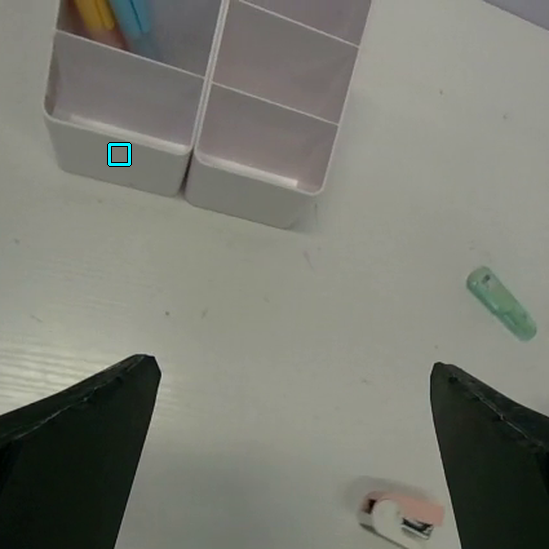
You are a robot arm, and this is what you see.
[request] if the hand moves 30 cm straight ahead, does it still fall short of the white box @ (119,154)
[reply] No.
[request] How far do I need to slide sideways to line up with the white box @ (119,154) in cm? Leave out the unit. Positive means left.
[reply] 12.6
